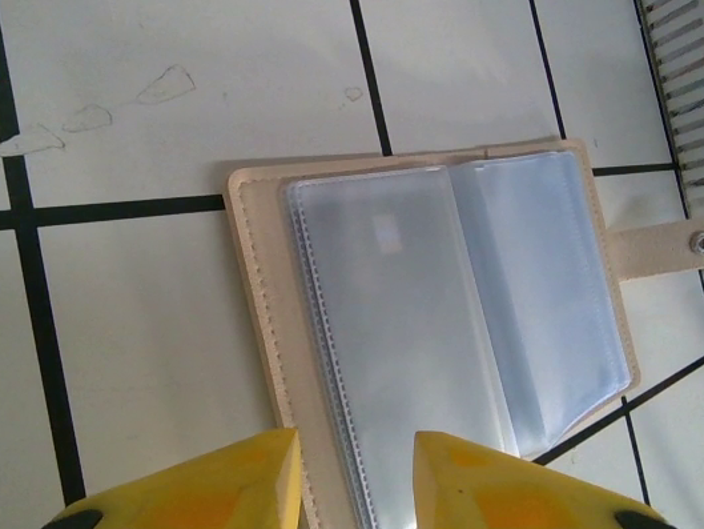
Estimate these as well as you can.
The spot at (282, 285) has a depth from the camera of 13.2 centimeters.
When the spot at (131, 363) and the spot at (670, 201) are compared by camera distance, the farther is the spot at (670, 201).
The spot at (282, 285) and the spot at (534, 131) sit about 13.3 centimeters from each other.
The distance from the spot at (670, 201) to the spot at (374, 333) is 20.9 centimeters.
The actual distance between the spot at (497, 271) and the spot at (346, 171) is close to 5.9 centimeters.
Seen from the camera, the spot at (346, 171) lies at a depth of 15.2 centimeters.
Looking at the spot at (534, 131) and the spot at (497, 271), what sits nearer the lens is the spot at (497, 271).
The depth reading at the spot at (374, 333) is 14.1 centimeters.
